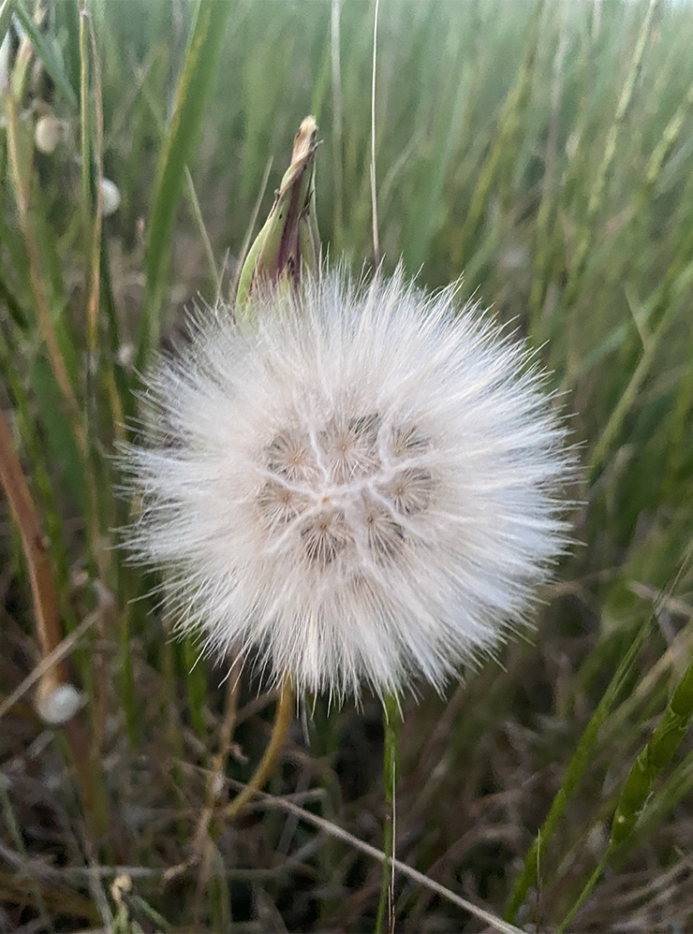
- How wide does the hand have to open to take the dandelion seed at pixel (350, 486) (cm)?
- 5.5cm.
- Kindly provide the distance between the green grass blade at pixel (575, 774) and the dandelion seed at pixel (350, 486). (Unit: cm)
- 5.0cm.
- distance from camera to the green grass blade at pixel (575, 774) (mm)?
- 125mm.
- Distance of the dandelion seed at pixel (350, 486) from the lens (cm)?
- 11.8cm.
